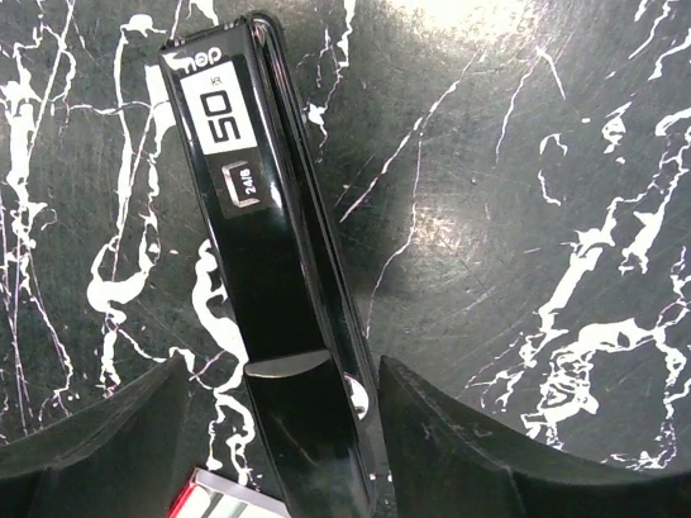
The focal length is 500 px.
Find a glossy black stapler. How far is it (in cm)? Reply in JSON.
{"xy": [233, 98], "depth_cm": 11.6}
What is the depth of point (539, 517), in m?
0.051
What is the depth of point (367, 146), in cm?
15.4
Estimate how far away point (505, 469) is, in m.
0.068
